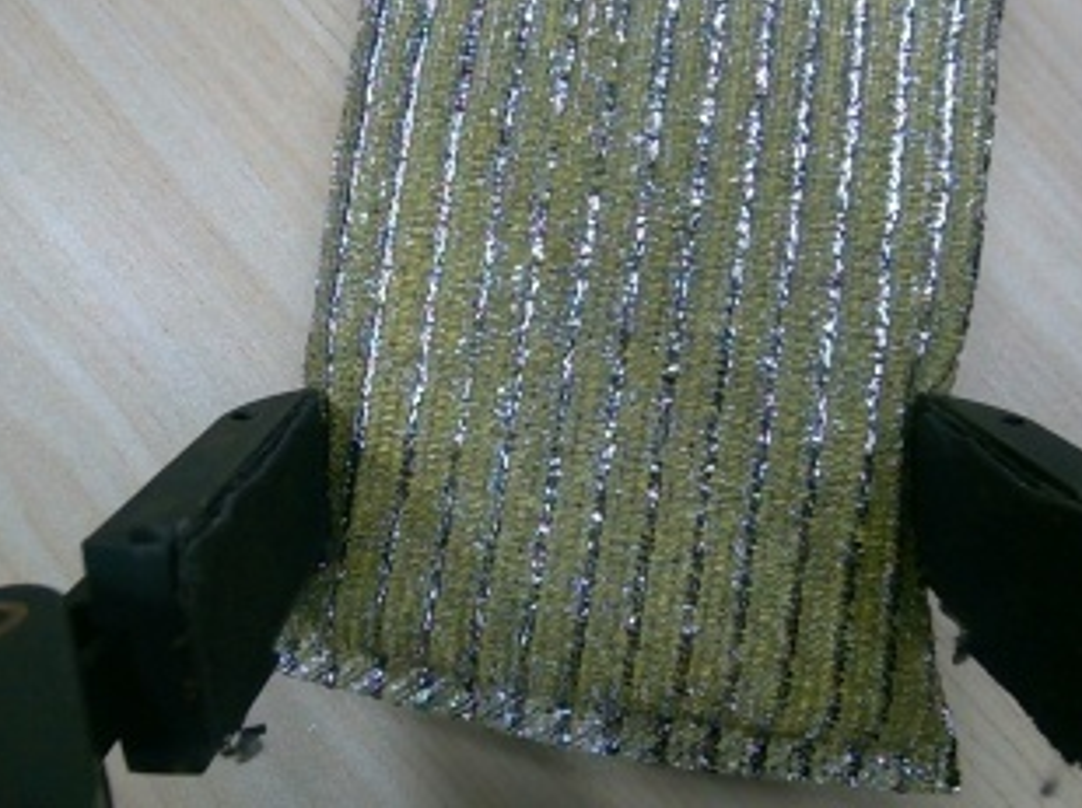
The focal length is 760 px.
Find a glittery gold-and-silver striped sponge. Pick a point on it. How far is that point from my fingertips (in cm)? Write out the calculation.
Where the fingertips would meet: pixel (605, 432), depth ≈ 11.2 cm
Glittery gold-and-silver striped sponge: pixel (653, 243), depth ≈ 9.2 cm
Forward = object depth - fingertip depth = 9.2 - 11.2 = -2.0 cm
Right of the fingertips ≈ 0.4 cm
Down from the fingertips ≈ -2.4 cm
Distance = √(forward² + right² + down²) = √((-2.0)² + 0.4² + (-2.4)²) = 3.1 cm
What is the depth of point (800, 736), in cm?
8.6
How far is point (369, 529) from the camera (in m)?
0.092
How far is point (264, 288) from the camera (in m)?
0.114
